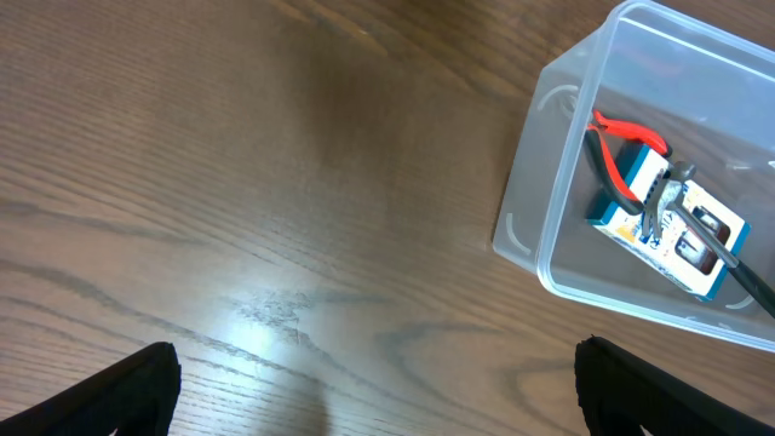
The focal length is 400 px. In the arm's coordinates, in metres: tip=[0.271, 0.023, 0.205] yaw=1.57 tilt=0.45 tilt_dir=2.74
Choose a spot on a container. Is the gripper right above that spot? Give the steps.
Container: at (660, 70)
Going straight down, the gripper lands at: (337, 249)
Offset right in the image ≈ 0.239 m
Offset up in the image ≈ 0.139 m
Image right, in the arm's axes = (cos(yaw), sin(yaw)) = (cos(1.57), sin(1.57)) = (0.001, 1.000)
Image up, in the arm's axes = (-sin(yaw), cos(yaw)) = (-1.000, 0.001)
Move = offset right * image right + offset up * image up = 0.239 * (0.001, 1.000) + 0.139 * (-1.000, 0.001) = (-0.139, 0.239) m
Goal = tip + move = (0.271, 0.023) + (-0.139, 0.239) = (0.132, 0.262) m
Distance to move = sqrt((-0.139)^2 + 0.239^2) = 0.276 m
Lined up (within 0.02 m)? 0.276 >= 0.02, so no
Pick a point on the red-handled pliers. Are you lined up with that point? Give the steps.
Red-handled pliers: at (623, 128)
Going straight down, the gripper lands at: (337, 249)
Offset right in the image ≈ 0.239 m
Offset up in the image ≈ 0.101 m
Image right, in the arm's axes = (cos(yaw), sin(yaw)) = (cos(1.57), sin(1.57)) = (0.001, 1.000)
Image up, in the arm's axes = (-sin(yaw), cos(yaw)) = (-1.000, 0.001)
Move = offset right * image right + offset up * image up = 0.239 * (0.001, 1.000) + 0.101 * (-1.000, 0.001) = (-0.101, 0.239) m
Goal = tip + move = (0.271, 0.023) + (-0.101, 0.239) = (0.170, 0.262) m
Distance to move = sqrt((-0.101)^2 + 0.239^2) = 0.259 m
Lined up (within 0.02 m)? 0.259 >= 0.02, so no
